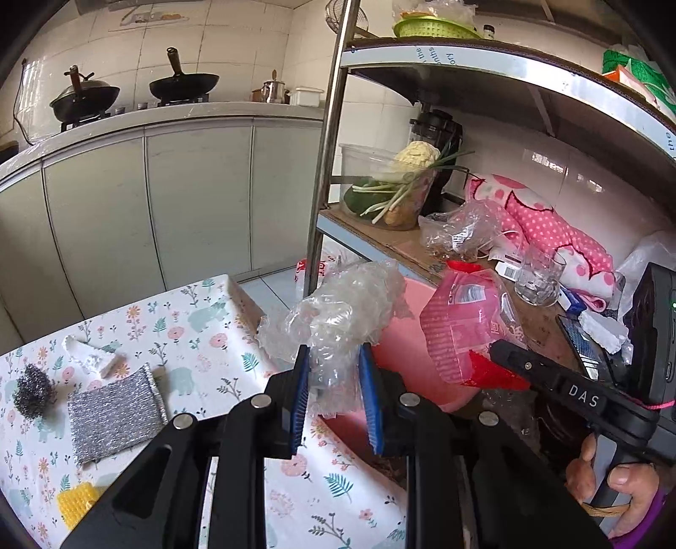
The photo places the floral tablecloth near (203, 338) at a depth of 28 cm.
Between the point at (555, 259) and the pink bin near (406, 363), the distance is 43 cm.
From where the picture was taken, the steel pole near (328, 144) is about 52 cm away.
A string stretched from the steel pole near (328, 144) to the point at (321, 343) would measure 52 cm.
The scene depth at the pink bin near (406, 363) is 29 cm.
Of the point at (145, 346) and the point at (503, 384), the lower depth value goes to the point at (503, 384).
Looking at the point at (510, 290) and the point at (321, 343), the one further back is the point at (510, 290).
